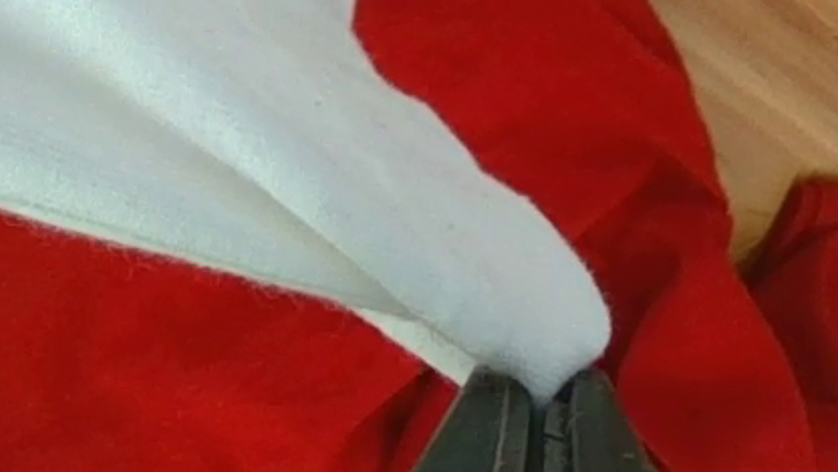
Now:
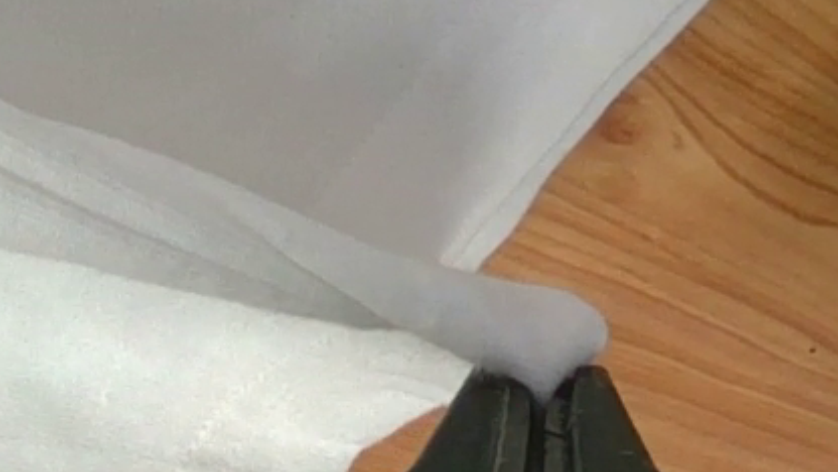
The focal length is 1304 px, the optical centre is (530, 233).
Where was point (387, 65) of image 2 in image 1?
out of view
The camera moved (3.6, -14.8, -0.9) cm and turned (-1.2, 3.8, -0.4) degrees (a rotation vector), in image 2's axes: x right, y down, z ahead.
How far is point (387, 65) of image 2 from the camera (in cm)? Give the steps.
In image 1: out of view, so can't triangulate
Depth ≈ 16.6 cm
